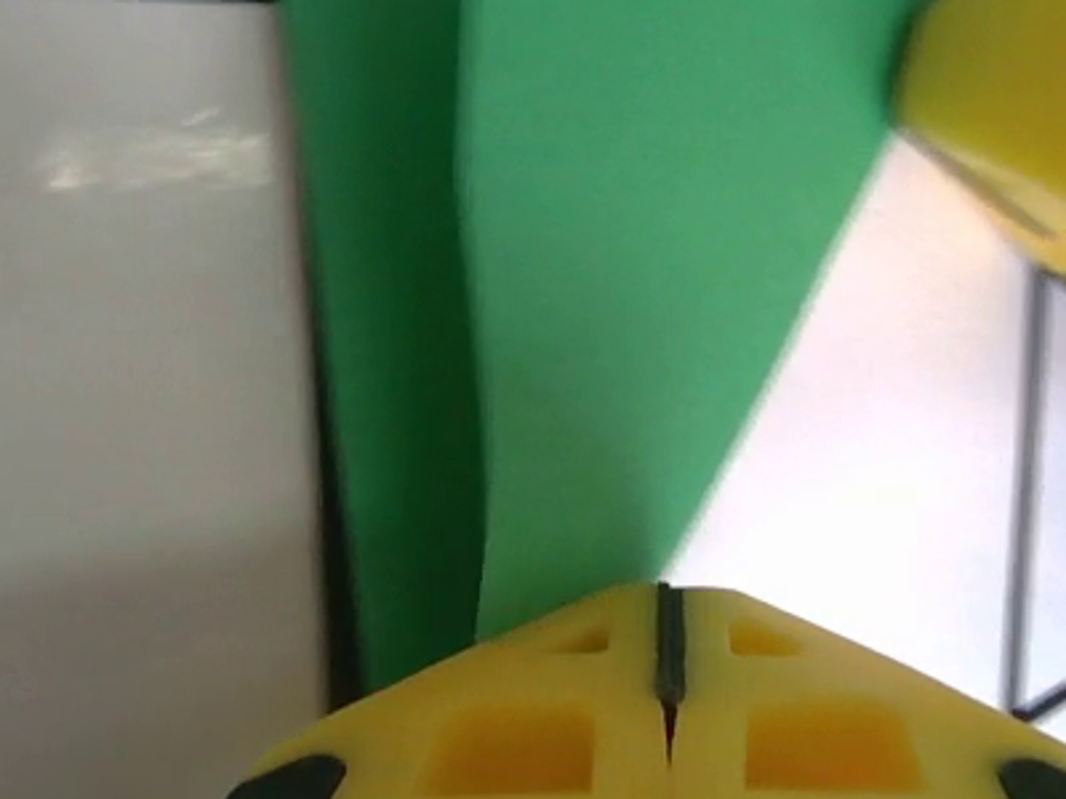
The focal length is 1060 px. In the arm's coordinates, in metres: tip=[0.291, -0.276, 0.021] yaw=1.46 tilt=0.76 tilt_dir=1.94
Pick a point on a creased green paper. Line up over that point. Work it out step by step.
Creased green paper: at (632, 147)
Going straight down, the gripper lands at: (612, 606)
Error right in the picture ≈ 0.003 m
Error up in the picture ≈ 0.043 m
Picture right, in the arm's axes = (cos(yaw), sin(yaw)) = (cos(1.46), sin(1.46)) = (0.111, 0.994)
Picture up, in the arm's axes = (-sin(yaw), cos(yaw)) = (-0.994, 0.111)
Move = error right × picture right + error up × picture up = 0.003 × (0.111, 0.994) + 0.043 × (-0.994, 0.111) = (-0.042, 0.008) m
New position = tip + move = (0.291, -0.276) + (-0.042, 0.008) = (0.249, -0.268) m
Distance to move = √((-0.042)² + 0.008²) = 0.043 m
Lined up to begin with (within 0.02 m)? 0.043 ≥ 0.02, so no
